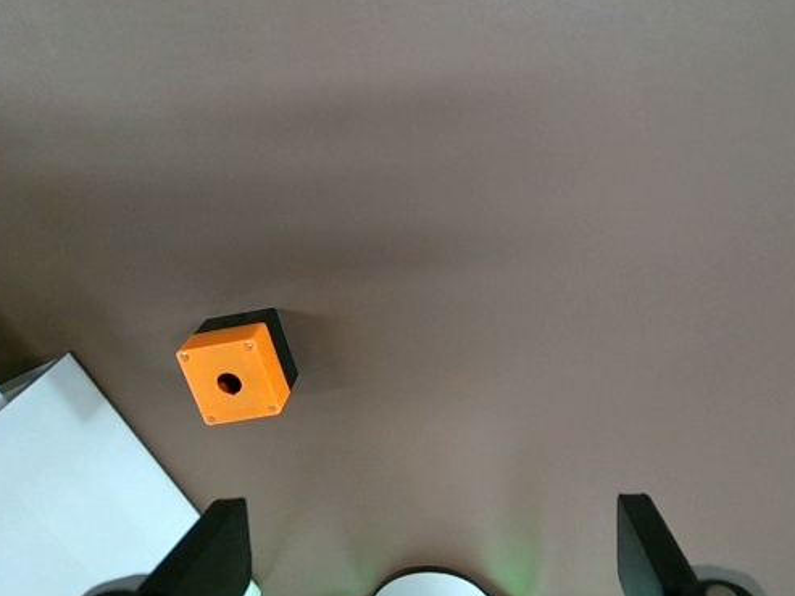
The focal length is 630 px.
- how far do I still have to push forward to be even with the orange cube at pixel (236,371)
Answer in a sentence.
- Looking down the gripper's axis, the fingertips are behind the orange cube at pixel (236,371) by 36.7 centimeters.
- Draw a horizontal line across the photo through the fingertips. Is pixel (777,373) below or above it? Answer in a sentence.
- In the photo, pixel (777,373) is above the fingertips.
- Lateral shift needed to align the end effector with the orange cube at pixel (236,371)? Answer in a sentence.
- The off-center distance of the orange cube at pixel (236,371) from the gripper centerline is 19.0 centimeters left.
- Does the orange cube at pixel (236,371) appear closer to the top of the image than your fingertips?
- Yes.
